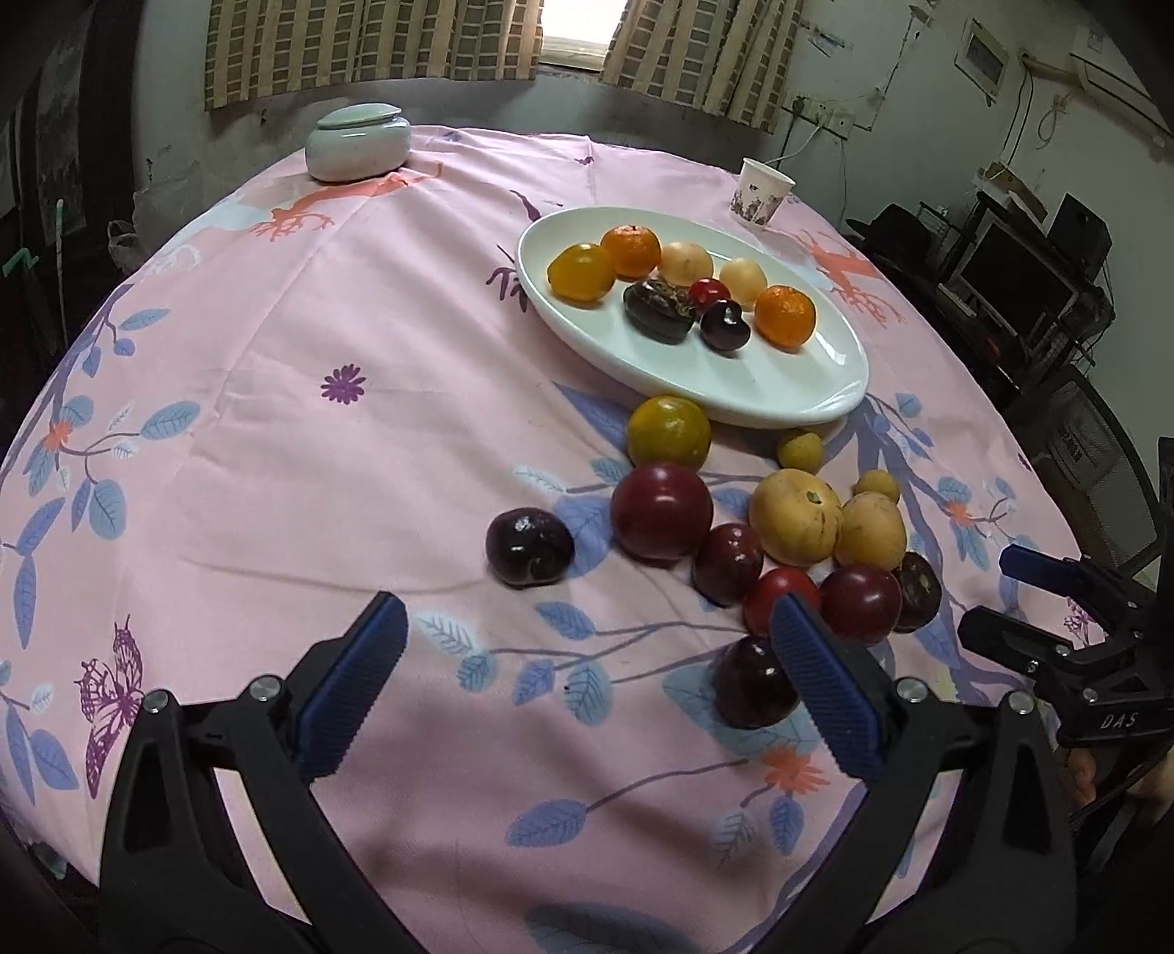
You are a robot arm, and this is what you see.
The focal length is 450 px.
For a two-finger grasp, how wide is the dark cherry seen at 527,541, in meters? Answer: 0.032m
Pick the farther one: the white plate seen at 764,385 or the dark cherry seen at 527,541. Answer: the white plate
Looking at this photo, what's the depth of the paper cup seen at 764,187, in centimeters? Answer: 44.7cm
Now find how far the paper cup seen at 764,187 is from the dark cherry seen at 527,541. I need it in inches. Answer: 20.8in
